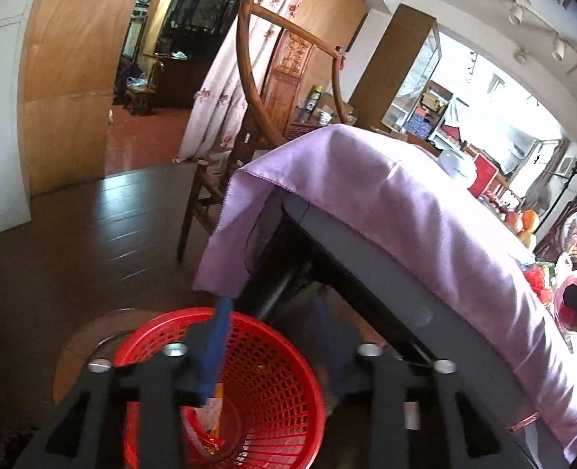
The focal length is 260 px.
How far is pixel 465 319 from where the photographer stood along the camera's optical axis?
0.197 m

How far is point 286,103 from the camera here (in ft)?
2.780

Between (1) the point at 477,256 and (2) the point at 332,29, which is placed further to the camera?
(2) the point at 332,29

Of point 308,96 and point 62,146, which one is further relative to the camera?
point 308,96

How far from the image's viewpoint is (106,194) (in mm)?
1085

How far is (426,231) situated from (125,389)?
0.783 ft

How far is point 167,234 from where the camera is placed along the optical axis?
1085 millimetres

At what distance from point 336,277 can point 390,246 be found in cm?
10.0

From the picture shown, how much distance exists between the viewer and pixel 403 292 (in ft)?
0.792

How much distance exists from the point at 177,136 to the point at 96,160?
1066 mm

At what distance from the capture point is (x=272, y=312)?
454 millimetres

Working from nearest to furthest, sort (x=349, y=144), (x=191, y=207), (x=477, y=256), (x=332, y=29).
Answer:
(x=477, y=256) → (x=349, y=144) → (x=191, y=207) → (x=332, y=29)

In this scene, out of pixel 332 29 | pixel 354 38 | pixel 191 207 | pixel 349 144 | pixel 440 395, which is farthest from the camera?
pixel 354 38

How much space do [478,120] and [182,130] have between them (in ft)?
16.920

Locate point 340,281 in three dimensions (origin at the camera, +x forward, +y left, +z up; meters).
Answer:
(0.311, -0.064, -0.058)

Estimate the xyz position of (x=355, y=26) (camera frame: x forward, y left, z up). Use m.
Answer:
(1.990, -0.752, 2.200)

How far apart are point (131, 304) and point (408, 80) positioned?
305.4 cm

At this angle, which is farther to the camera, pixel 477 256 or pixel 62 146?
pixel 62 146

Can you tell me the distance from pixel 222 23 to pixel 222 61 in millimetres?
2455

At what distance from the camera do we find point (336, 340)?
8.8 cm

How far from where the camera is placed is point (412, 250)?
0.218 m

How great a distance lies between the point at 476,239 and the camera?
0.197 metres

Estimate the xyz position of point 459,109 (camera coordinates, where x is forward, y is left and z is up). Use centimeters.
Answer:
(384.6, -347.1, 250.0)
